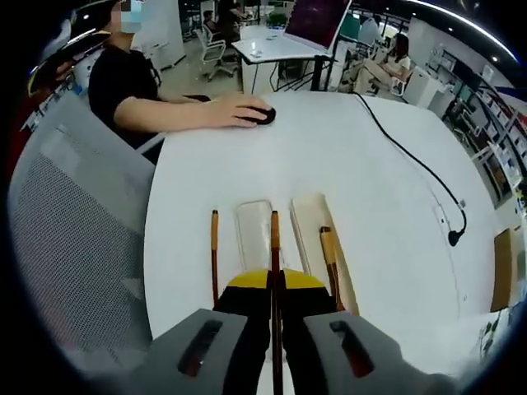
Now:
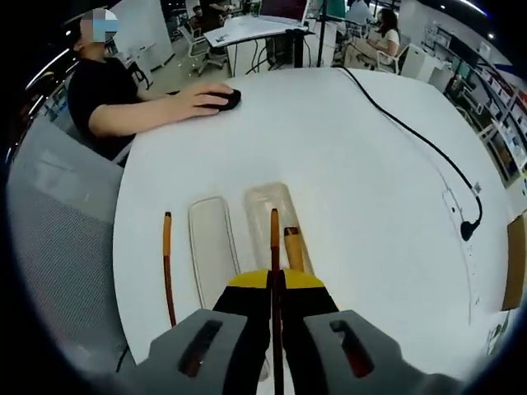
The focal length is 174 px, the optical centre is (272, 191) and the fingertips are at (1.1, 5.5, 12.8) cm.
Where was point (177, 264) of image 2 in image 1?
[224, 258]
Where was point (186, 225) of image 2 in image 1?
[233, 223]
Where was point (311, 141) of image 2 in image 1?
[338, 162]
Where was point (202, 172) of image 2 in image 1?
[246, 178]
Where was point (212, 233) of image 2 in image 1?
[260, 231]
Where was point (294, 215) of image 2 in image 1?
[330, 222]
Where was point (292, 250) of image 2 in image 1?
[328, 253]
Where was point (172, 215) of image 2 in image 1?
[219, 213]
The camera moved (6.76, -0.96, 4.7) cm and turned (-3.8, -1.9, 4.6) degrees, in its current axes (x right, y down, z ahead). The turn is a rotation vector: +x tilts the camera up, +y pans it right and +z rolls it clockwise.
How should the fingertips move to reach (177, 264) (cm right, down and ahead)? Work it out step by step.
Same point in image 1: (224, 258)
Lens distortion: too large to triangulate
Depth by eye ≈ 17.9 cm
Right of the camera ≈ -11.8 cm
Down from the camera ≈ 9.0 cm
Offset = (right, down, depth) − fingertips = (-11.8, 9.0, 17.9) − (1.1, 5.5, 12.8) = (-12.9, 3.5, 5.1) cm
Between the fingers? no
